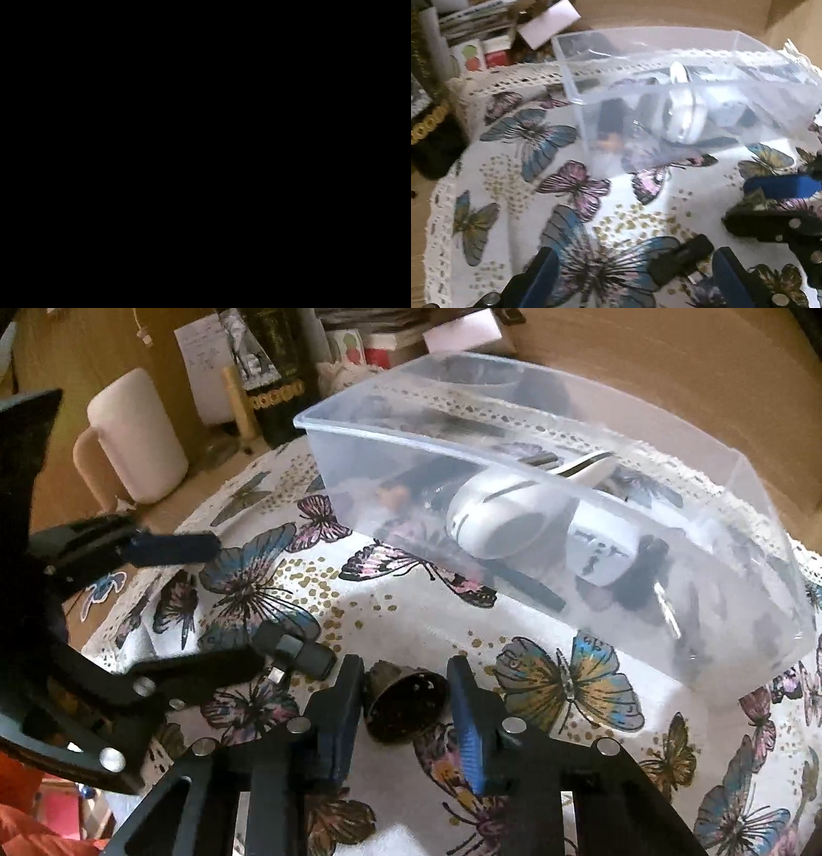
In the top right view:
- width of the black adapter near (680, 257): 2 cm
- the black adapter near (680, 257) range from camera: 14 cm
